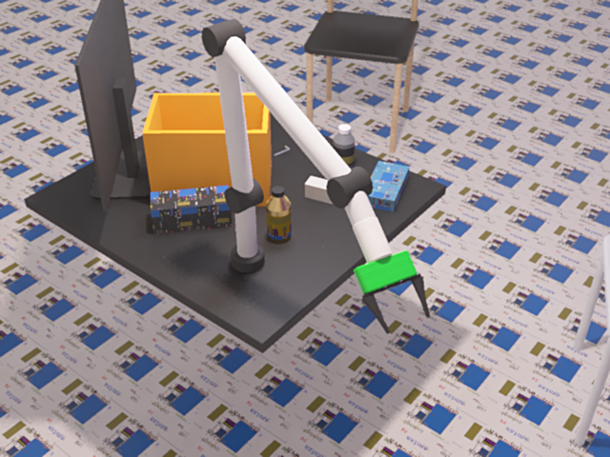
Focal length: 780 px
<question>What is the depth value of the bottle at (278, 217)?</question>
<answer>around 6.1 feet</answer>
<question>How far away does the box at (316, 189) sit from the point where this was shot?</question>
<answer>around 6.7 feet</answer>
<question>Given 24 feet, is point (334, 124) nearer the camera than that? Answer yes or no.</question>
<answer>yes</answer>
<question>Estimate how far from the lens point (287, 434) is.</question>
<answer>around 7.5 feet</answer>
